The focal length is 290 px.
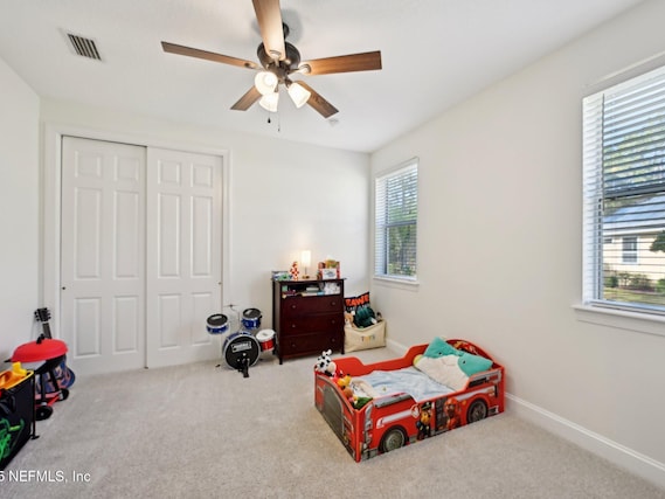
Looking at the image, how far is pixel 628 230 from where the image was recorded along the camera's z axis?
168cm

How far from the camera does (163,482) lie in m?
1.55

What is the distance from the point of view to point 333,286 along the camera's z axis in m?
3.46

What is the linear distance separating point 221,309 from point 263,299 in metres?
0.49

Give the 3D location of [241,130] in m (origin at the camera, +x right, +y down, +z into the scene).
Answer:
(-1.08, -1.41, 3.39)

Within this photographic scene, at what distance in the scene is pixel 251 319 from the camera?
321 centimetres

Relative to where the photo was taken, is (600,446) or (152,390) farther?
(152,390)

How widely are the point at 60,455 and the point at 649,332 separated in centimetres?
348

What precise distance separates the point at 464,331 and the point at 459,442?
102 centimetres

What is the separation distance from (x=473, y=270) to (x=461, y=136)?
1274 millimetres

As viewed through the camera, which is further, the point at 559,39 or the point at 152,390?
the point at 152,390

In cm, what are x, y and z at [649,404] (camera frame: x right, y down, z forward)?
(174, 85, 155)

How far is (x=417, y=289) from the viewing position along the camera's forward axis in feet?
10.6

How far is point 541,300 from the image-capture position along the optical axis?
205 cm

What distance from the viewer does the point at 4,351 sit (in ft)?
7.23

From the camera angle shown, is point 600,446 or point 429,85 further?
point 429,85

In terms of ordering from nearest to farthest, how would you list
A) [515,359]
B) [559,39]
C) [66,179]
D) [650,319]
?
[650,319] < [559,39] < [515,359] < [66,179]

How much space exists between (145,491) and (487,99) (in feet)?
11.6

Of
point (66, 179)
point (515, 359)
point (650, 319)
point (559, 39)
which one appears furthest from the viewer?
point (66, 179)

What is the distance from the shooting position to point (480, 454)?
1.75m

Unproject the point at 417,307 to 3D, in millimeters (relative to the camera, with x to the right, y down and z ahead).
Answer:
(973, 665, 3235)

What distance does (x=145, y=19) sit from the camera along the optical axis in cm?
176

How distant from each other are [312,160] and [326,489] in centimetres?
338
